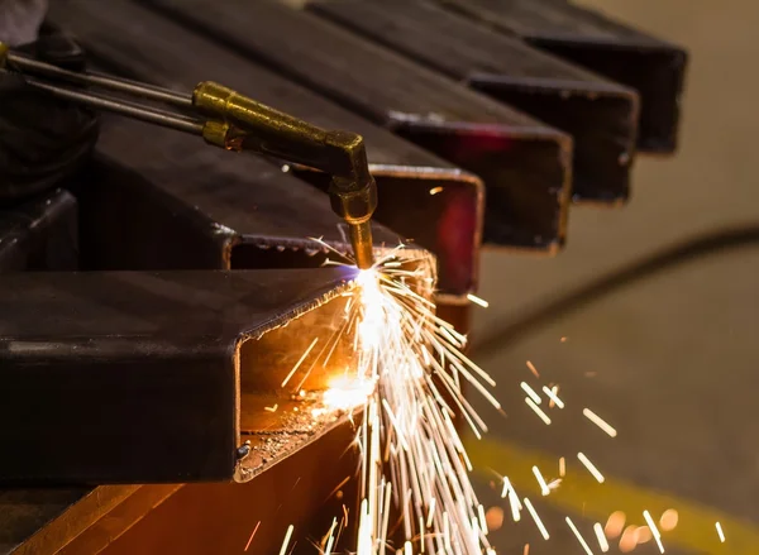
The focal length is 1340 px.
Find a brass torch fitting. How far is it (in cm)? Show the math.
Position in the image: (297, 149)
Opposite edges: (197, 85), (375, 209)
Size in the image = √((375 − 197)² + (209 − 85)²) = 217 px
Actual size ≈ 11.5 cm
Depth = focal length × actual size / size in the image = 1340 × 11.5 / 217 = 71.0 cm
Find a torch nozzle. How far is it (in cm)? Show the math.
Position in the image: (362, 244)
Opposite edges: (358, 224), (366, 268)
Size in the image = √((366 − 358)² + (268 − 224)²) = 45 px
Actual size ≈ 2.5 cm
Depth = focal length × actual size / size in the image = 1340 × 2.5 / 45 = 74.4 cm
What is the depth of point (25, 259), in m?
0.804
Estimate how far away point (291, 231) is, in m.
0.816
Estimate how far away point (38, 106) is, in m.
0.795
